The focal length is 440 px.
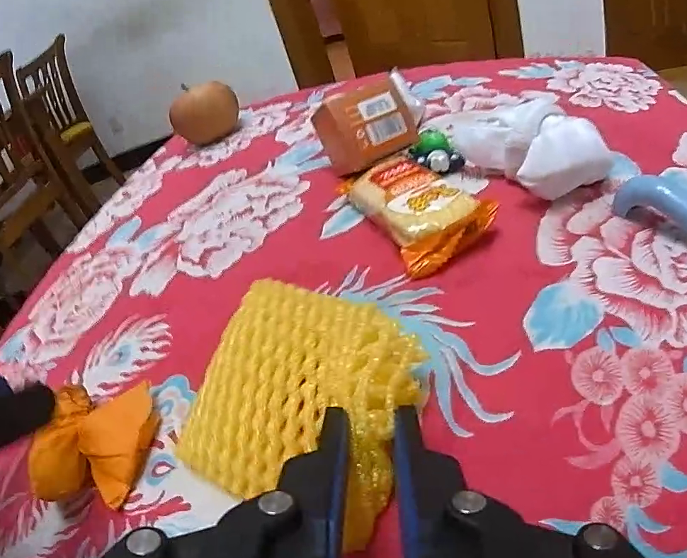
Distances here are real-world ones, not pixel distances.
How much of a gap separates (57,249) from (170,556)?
7.228 feet

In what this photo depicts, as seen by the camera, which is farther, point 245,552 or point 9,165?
point 9,165

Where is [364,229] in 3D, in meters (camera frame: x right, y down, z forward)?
(0.011, -0.026, 0.230)

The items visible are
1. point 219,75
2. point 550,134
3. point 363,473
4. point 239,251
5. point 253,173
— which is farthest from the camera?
point 219,75

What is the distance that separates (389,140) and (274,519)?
0.700 feet

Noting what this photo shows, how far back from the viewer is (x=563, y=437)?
0.390ft

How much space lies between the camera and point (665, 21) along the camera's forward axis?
4.838 ft

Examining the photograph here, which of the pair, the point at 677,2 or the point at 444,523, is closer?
the point at 444,523

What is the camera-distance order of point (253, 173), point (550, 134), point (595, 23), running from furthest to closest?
point (595, 23) → point (253, 173) → point (550, 134)

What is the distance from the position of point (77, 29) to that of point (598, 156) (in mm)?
2510

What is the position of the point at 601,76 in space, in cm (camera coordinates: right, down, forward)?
(23.7, -19.6, 32.4)

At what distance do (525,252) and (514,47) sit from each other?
5.710 ft

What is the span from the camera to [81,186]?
5.088ft

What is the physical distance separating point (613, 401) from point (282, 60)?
196.8cm

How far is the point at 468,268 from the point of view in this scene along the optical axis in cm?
18.6

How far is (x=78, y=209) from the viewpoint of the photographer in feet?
5.09

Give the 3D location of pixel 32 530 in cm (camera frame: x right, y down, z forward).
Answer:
(-14.8, 11.3, 13.8)

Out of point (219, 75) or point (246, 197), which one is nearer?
point (246, 197)

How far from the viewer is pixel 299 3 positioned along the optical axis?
1625mm

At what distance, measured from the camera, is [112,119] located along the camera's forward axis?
2110 mm

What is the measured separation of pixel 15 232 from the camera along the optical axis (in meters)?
1.19

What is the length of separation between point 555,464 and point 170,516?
0.14 meters

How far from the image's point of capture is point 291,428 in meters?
0.13
